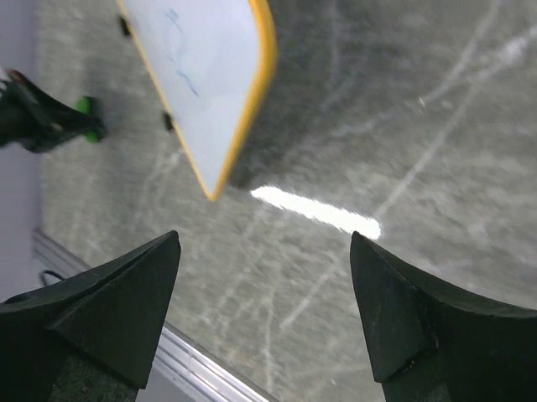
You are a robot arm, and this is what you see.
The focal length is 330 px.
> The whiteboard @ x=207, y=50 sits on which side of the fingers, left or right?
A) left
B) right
A
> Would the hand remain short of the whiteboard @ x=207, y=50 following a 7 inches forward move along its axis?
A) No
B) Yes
A
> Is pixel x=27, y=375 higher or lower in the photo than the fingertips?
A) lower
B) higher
A
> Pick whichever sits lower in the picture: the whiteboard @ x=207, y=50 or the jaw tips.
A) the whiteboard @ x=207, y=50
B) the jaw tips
B
